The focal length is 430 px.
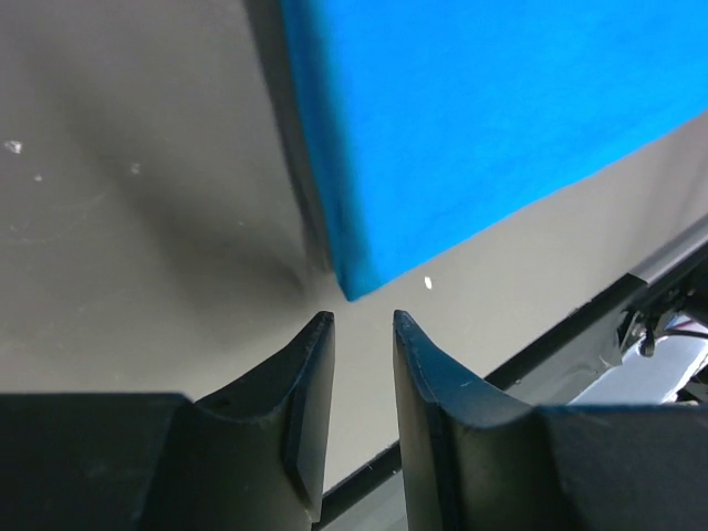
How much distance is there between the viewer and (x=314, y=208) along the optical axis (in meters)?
0.131

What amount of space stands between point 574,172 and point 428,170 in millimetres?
78

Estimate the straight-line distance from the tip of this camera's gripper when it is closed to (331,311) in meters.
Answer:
0.016

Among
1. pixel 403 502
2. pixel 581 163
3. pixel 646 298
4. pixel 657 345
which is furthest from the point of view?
pixel 657 345

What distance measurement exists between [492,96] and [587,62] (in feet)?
0.137

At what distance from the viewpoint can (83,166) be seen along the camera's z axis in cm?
9.1

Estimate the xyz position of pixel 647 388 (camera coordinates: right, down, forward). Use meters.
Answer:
(0.427, 0.182, 0.634)

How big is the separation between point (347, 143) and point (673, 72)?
14.9cm

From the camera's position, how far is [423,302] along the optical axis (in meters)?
0.191

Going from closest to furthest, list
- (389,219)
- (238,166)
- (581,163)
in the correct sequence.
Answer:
(238,166) → (389,219) → (581,163)

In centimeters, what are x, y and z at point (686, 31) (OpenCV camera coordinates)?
(12.2, -8.8, 16.0)

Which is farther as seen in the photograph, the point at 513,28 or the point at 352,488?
the point at 352,488

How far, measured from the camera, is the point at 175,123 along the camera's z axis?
0.315 ft

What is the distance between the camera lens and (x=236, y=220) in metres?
0.118

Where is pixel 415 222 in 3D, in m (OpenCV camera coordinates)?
(0.018, -0.014, 0.137)

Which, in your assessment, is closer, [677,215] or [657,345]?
[677,215]

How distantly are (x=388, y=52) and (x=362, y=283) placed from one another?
0.069 metres

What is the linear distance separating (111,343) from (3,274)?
3.2cm

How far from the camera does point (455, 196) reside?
0.141m

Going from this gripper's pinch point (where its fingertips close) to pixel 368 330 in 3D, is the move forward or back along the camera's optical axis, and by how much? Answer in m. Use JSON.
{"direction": "forward", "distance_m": 0.032}

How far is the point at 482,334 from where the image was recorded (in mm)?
244

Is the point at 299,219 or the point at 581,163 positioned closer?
the point at 299,219

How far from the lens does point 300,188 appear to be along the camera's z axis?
4.88 inches

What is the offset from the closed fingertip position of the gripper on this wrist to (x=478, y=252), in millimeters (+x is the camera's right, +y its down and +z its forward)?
(52, -25, 45)

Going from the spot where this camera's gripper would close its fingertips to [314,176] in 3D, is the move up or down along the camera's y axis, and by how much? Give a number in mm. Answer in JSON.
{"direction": "up", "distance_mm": 44}

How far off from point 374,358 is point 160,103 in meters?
0.138

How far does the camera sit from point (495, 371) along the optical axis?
1.003 ft
